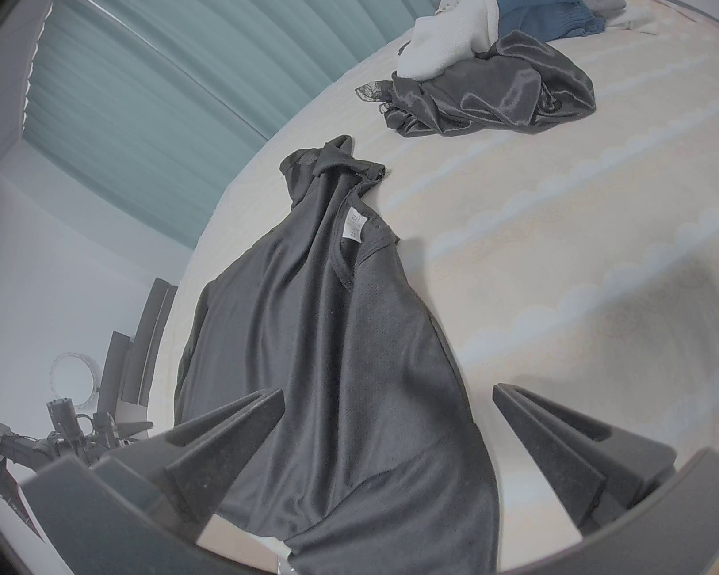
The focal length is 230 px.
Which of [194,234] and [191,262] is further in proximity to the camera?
[194,234]

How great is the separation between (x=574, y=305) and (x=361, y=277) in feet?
0.433

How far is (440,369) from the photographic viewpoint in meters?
0.117

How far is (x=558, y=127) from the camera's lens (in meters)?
0.114

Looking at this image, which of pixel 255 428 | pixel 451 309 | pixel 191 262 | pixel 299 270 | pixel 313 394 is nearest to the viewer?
pixel 255 428

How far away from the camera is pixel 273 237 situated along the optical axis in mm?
322

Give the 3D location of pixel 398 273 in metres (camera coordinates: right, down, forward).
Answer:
(0.027, -0.009, 0.157)

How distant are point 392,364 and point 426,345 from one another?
24 millimetres

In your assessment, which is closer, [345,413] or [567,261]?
[567,261]

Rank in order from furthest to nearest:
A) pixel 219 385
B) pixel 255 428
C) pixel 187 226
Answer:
pixel 187 226 > pixel 219 385 > pixel 255 428

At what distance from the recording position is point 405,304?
0.144 metres

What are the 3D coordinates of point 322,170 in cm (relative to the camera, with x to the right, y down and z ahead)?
(-4.7, -13.9, 25.5)

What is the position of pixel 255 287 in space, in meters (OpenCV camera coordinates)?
(-0.147, 0.001, 0.310)

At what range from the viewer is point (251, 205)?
553 millimetres

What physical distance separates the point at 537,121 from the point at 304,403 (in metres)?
0.293

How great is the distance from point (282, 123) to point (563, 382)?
1755mm

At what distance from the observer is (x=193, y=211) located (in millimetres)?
1832

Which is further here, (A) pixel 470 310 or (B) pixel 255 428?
(A) pixel 470 310

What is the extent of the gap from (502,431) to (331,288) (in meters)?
0.155

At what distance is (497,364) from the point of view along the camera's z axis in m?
0.099

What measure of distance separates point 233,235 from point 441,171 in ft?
1.808

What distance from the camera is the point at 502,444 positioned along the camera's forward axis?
0.269 ft

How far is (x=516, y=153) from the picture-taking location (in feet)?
0.436
